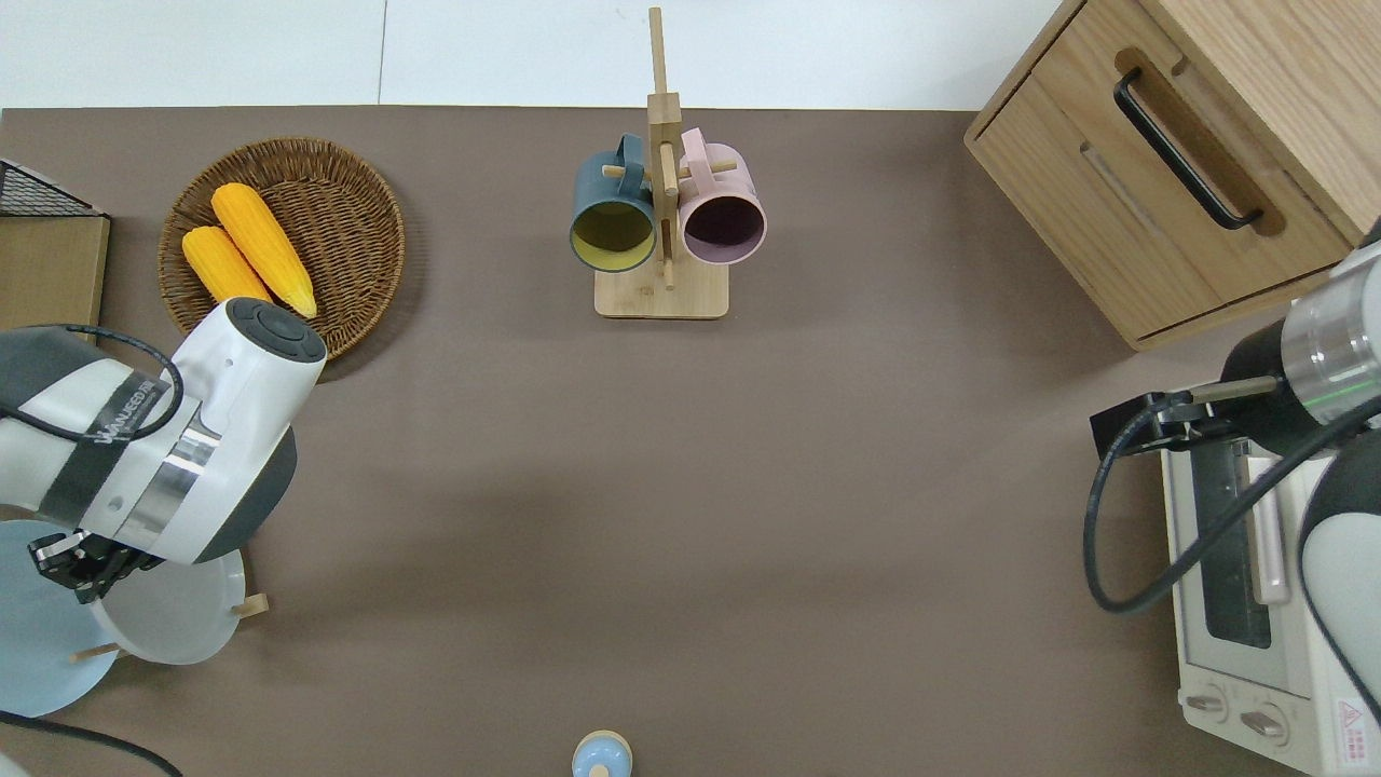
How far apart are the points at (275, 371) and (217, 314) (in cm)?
5.5
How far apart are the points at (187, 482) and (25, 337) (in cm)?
11.3
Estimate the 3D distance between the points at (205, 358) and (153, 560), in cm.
28.2
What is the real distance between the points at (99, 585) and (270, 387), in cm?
31.8
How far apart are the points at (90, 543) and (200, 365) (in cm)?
21.1
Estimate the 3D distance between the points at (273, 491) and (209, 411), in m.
0.062
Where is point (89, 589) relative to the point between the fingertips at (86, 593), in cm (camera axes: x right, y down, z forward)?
1.5, -0.7, -1.6
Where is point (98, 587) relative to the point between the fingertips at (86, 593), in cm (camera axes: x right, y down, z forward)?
2.6, -1.0, -1.9
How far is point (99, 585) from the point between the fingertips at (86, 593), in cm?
3.5
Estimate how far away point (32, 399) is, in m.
0.402
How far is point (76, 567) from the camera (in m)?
0.611
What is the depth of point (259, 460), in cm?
47.3
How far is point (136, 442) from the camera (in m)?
0.428
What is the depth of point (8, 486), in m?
0.405
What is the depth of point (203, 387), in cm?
49.0
